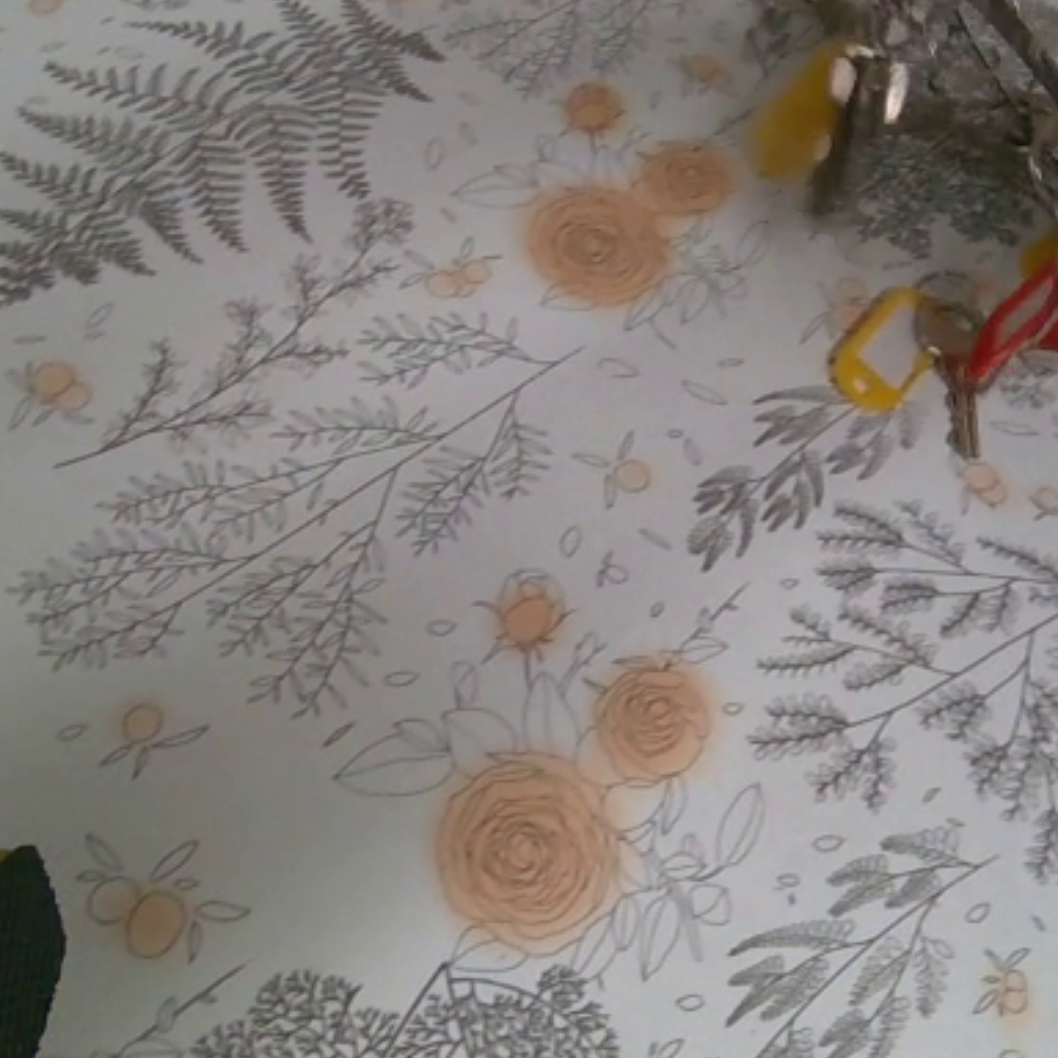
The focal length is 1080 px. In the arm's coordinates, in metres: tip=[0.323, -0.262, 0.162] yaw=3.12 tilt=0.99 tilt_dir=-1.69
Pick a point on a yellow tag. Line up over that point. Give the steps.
Yellow tag: at (874, 367)
Spot straight below the gripper: (472, 1024)
Gap right in the picture ~ 0.109 m
Gap up in the picture ~ 0.170 m
Picture right, in the arm's axes = (cos(yaw), sin(yaw)) = (cos(3.12), sin(3.12)) = (-1.000, 0.022)
Picture up, in the arm's axes = (-sin(yaw), cos(yaw)) = (-0.022, -1.000)
Move = gap right * picture right + gap up * picture up = 0.109 * (-1.000, 0.022) + 0.170 * (-0.022, -1.000) = (-0.113, -0.168) m
New position = tip + move = (0.323, -0.262) + (-0.113, -0.168) = (0.210, -0.430) m
Length of the move = sqrt((-0.113)**2 + (-0.168)**2) = 0.202 m
Already lined up (within 0.02 m)? 0.202 >= 0.02, so no
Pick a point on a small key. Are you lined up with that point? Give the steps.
Small key: at (949, 326)
Spot straight below the gripper: (472, 1024)
Gap right in the picture ~ 0.134 m
Gap up in the picture ~ 0.187 m
Picture right, in the arm's axes = (cos(yaw), sin(yaw)) = (cos(3.12), sin(3.12)) = (-1.000, 0.022)
Picture up, in the arm's axes = (-sin(yaw), cos(yaw)) = (-0.022, -1.000)
Move = gap right * picture right + gap up * picture up = 0.134 * (-1.000, 0.022) + 0.187 * (-0.022, -1.000) = (-0.138, -0.184) m
New position = tip + move = (0.323, -0.262) + (-0.138, -0.184) = (0.185, -0.446) m
Length of the move = sqrt((-0.138)**2 + (-0.184)**2) = 0.230 m
Lined up (within 0.02 m)? 0.230 >= 0.02, so no
